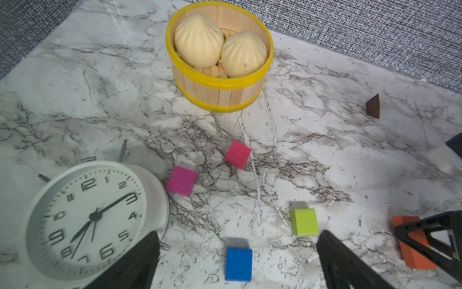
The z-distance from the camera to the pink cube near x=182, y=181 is 21 centimeters.
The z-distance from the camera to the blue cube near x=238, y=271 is 18 centimeters.
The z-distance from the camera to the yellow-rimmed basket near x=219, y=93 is 23 centimeters.
